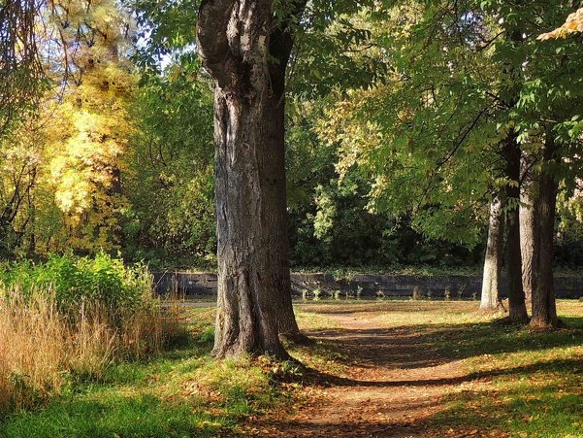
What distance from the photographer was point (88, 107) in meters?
23.1

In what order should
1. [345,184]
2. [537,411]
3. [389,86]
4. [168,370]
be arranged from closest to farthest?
[537,411] → [168,370] → [389,86] → [345,184]

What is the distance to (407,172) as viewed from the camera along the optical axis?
53.3ft

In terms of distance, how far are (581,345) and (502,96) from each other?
4539 millimetres

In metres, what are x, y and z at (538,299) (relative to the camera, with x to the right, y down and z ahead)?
(4.41, 1.44, 13.87)

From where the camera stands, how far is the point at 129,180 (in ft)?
96.0

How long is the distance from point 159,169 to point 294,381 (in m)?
21.3

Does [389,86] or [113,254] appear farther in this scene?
[113,254]

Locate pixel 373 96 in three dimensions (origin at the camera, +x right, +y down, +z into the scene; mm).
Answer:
(1995, -2953, 18943)

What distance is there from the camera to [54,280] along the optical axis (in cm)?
1155

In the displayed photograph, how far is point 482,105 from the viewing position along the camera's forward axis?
12.7 meters

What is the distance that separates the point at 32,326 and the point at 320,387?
360 cm

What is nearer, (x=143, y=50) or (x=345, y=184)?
(x=143, y=50)

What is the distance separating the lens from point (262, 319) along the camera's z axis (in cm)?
1005

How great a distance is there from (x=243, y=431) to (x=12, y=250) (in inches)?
791

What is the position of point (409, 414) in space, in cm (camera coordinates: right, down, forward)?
(131, 215, 854)

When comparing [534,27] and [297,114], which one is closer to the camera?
[534,27]

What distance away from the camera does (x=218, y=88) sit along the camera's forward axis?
10.0 metres

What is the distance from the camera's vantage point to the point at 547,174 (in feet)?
41.5

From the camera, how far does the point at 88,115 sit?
22.5 metres

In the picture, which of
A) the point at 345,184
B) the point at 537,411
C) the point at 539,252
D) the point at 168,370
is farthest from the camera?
the point at 345,184

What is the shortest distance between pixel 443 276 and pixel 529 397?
22.0 meters

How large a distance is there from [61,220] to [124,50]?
604 centimetres
